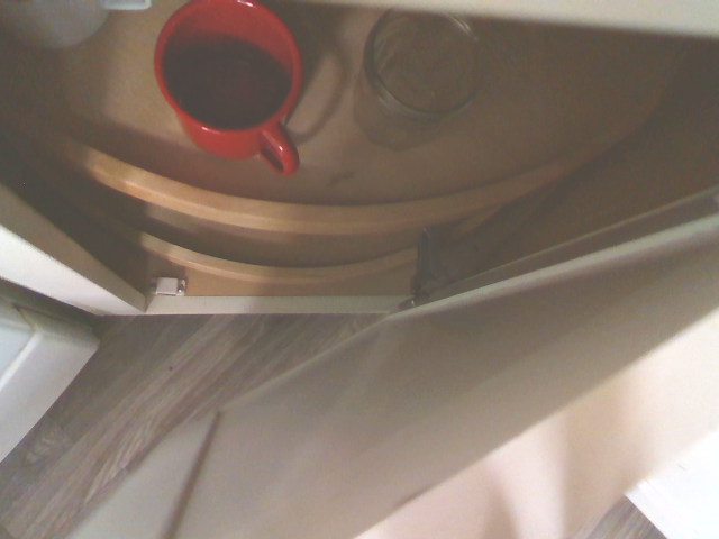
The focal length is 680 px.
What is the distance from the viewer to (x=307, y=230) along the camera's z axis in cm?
48.1

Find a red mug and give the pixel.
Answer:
[230,70]

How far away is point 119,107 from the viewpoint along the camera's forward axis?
0.480 m

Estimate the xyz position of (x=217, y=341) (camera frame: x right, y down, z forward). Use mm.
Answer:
(-190, 104, 899)

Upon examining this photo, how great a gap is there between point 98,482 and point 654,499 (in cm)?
68.8

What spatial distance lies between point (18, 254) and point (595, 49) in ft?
1.435

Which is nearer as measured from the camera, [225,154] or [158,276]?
[225,154]

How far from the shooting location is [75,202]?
725 mm

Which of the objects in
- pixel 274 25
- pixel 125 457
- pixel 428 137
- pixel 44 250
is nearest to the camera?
pixel 44 250

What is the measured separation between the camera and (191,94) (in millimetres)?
488

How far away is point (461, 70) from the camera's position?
46.8 cm

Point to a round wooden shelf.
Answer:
(337, 213)

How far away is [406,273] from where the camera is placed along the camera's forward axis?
0.841m

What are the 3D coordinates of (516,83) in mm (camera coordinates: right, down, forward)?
(120, -140, 531)

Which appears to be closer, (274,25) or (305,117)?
(274,25)

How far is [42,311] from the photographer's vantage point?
63.5cm

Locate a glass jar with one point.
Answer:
[421,62]

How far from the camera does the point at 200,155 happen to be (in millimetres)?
485

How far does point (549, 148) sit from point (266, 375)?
1.705 feet

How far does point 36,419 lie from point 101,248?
198mm
